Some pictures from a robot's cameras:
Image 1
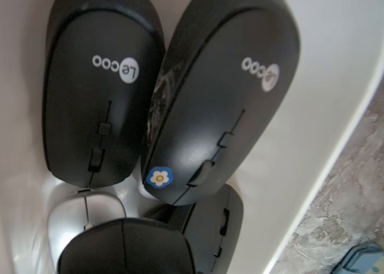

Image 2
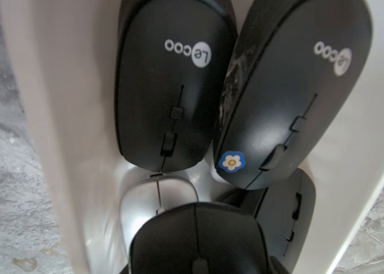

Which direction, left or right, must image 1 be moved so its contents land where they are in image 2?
right

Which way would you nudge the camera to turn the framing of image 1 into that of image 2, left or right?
left

